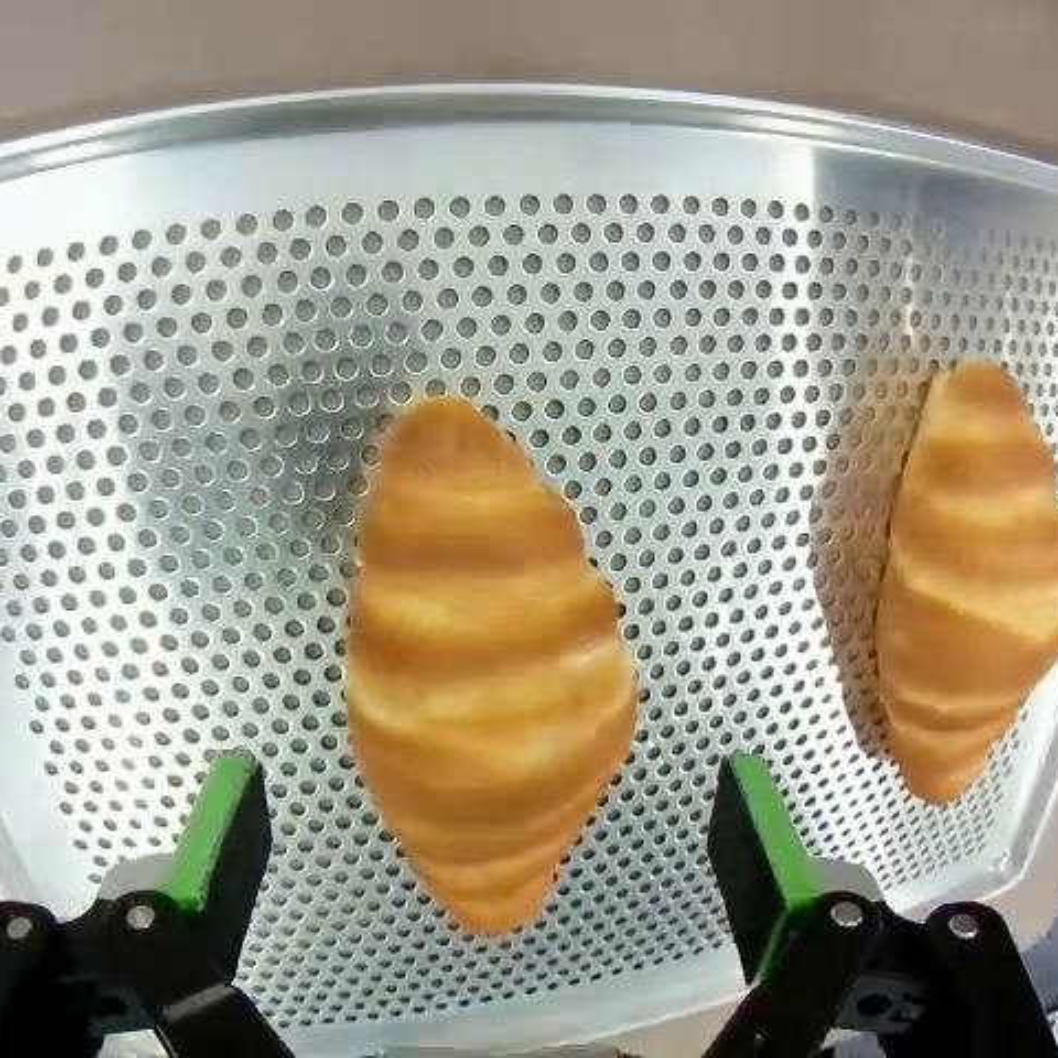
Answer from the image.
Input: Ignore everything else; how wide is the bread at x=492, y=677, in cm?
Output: 6.2 centimetres
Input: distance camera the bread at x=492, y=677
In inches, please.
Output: 6.4 inches
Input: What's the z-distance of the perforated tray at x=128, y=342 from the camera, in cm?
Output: 16.6 centimetres
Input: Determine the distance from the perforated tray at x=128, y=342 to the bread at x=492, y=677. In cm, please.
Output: 11.1 centimetres
